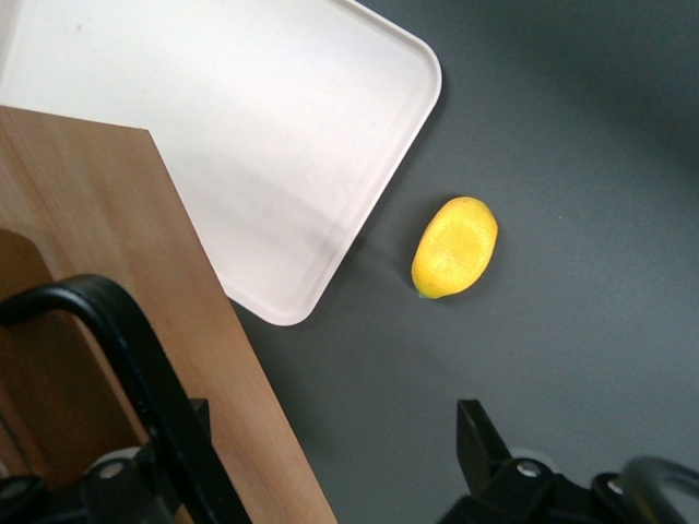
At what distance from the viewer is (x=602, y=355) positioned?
35.1 centimetres

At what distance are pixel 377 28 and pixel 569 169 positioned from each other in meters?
0.185

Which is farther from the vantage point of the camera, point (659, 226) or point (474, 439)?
point (659, 226)

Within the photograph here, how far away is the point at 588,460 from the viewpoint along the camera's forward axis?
37.4 cm

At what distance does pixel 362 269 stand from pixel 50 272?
10.14 inches

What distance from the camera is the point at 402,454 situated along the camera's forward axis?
406mm

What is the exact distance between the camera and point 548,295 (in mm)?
348

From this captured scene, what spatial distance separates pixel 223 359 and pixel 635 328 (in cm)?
32.6

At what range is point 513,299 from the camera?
354 mm

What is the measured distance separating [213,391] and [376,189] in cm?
22.2

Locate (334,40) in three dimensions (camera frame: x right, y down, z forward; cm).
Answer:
(-1.6, -17.6, 33.3)

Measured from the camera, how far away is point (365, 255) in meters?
0.368

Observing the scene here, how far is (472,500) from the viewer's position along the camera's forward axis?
0.080 m

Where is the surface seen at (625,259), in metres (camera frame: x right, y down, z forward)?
(0.215, -0.003, 0.332)

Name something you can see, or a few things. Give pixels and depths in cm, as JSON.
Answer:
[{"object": "dark handle", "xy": [131, 360], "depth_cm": 10.4}]

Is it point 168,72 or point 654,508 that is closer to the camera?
point 654,508

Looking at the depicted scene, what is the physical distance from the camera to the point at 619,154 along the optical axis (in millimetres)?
316

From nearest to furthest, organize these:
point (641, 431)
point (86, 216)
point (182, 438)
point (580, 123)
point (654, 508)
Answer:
point (654, 508) < point (182, 438) < point (86, 216) < point (580, 123) < point (641, 431)
